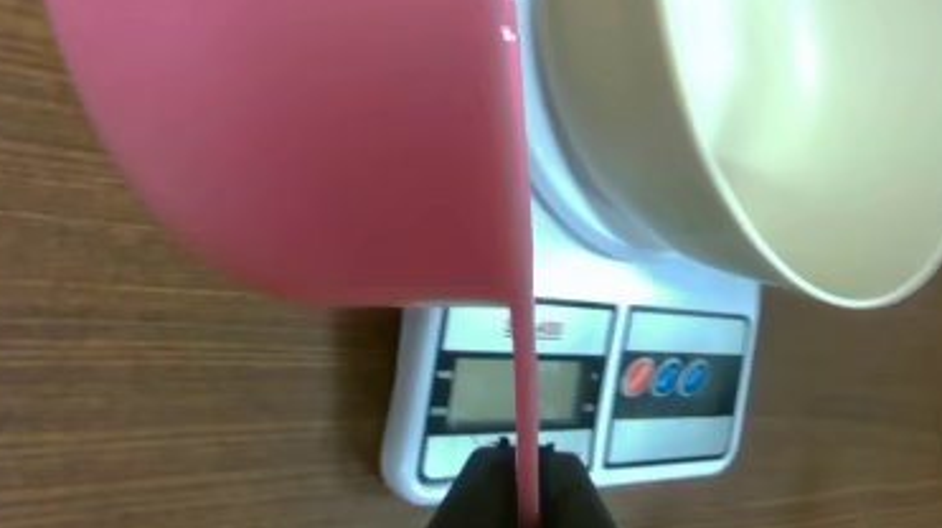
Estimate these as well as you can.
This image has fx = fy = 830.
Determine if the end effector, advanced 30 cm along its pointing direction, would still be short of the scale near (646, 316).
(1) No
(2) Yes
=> (1)
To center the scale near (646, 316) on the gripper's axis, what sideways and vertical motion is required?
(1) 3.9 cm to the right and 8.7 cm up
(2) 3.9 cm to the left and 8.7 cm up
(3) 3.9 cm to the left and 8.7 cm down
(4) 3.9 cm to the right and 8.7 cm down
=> (4)
